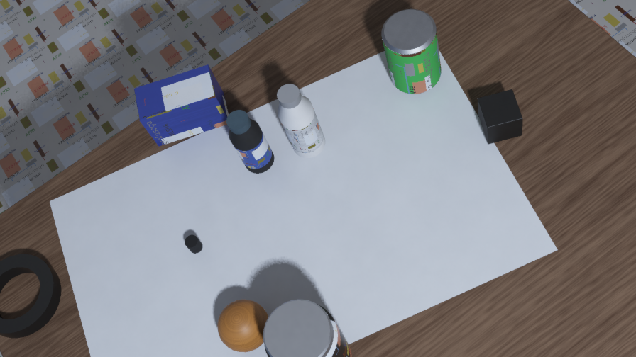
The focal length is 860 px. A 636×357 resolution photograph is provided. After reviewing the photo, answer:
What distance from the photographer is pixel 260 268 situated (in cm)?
116.5

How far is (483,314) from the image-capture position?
1.079m

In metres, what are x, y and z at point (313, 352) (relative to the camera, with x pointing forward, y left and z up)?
(0.964, 0.005, -0.195)

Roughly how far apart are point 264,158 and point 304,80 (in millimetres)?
156

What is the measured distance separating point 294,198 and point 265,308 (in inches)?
6.36

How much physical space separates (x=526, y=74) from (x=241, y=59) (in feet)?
1.406

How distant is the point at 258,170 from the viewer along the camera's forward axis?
4.009 ft

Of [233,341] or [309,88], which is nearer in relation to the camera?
[233,341]

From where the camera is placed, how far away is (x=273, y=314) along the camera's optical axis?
39.07 inches

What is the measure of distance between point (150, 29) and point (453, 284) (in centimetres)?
171.1

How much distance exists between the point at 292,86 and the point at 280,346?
0.344 metres

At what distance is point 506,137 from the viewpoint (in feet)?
3.846

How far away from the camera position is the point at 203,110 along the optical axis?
1.231 metres

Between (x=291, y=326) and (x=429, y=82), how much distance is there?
0.430m

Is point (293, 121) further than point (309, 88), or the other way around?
point (309, 88)

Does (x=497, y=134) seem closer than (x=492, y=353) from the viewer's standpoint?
No

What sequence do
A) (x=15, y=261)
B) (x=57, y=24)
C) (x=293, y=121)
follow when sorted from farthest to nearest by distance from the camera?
(x=57, y=24) > (x=15, y=261) > (x=293, y=121)

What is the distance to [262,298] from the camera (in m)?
1.145

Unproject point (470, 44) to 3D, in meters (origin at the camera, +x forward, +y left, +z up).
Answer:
(1.259, -0.223, 0.197)

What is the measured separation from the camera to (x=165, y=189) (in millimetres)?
1249

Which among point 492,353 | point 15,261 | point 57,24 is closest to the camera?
point 492,353

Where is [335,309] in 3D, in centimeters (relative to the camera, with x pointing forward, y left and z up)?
(111.8, -2.3, -17.1)

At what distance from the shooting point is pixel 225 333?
1072 mm
